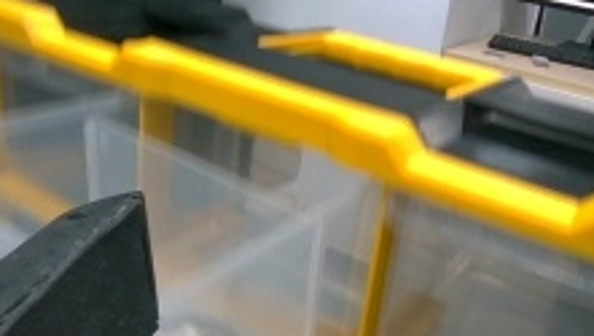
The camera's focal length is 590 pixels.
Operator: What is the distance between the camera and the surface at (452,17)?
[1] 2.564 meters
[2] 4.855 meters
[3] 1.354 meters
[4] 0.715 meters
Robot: 3
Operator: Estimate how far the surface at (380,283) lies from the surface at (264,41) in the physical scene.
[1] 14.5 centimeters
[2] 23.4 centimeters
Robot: 1
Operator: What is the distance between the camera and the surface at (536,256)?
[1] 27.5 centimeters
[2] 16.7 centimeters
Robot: 2
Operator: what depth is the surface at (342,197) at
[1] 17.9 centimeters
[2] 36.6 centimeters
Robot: 1
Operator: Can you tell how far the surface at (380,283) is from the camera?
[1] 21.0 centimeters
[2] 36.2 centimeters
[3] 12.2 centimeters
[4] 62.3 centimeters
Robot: 1
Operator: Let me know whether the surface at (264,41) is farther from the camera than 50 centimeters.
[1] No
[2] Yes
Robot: 1
